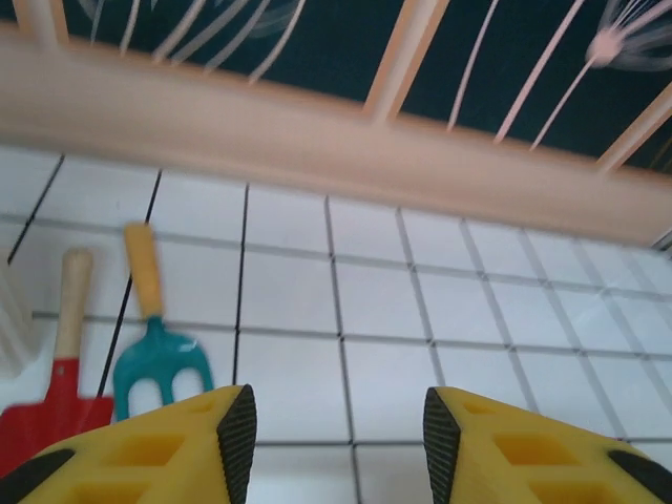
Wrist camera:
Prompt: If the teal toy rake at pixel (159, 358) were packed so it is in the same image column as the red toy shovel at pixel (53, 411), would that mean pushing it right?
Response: no

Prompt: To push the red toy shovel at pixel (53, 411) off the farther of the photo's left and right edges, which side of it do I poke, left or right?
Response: left

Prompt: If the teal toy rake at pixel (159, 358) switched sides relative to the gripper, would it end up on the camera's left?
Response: no

